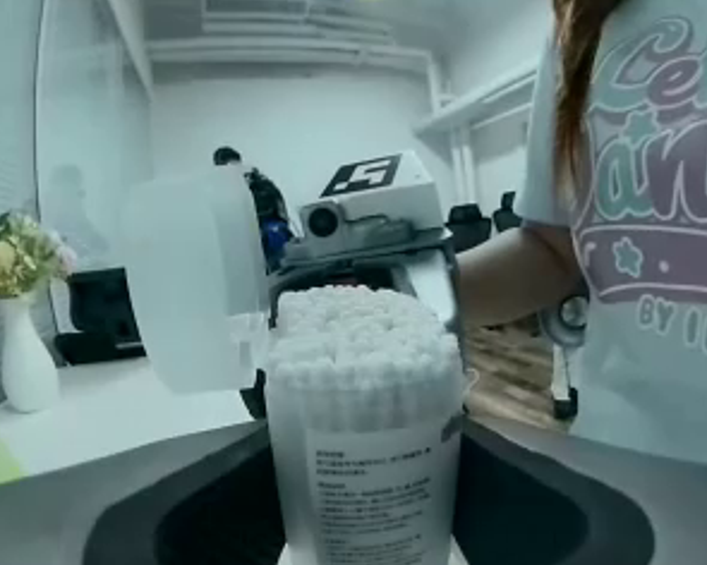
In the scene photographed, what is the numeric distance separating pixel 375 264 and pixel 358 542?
0.124 metres

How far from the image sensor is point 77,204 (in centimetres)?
109.0

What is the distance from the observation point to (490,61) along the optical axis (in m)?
2.872

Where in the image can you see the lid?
(178, 276)

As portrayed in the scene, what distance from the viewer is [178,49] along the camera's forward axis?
2525mm

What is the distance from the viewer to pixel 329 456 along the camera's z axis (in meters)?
0.083

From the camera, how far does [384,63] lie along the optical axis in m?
3.304

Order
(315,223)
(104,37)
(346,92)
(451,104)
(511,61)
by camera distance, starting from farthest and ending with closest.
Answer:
(346,92), (451,104), (511,61), (104,37), (315,223)

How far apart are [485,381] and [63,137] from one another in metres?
2.355

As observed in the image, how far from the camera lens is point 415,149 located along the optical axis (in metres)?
3.769

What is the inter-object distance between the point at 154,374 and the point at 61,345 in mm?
368

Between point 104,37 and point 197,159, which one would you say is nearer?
point 104,37

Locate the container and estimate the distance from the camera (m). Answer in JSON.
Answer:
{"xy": [363, 463], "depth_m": 0.082}

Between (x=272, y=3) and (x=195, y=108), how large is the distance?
1163 mm

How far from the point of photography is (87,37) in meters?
1.120

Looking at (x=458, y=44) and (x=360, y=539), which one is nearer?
(x=360, y=539)

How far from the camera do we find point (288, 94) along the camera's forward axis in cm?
322.5

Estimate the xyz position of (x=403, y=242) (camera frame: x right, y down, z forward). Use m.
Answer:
(0.028, -0.022, 0.198)

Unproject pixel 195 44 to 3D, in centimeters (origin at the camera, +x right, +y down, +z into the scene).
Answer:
(-135.6, -198.7, 252.2)
